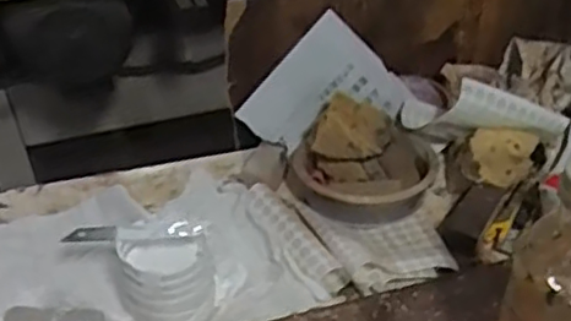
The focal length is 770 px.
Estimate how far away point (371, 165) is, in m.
0.668
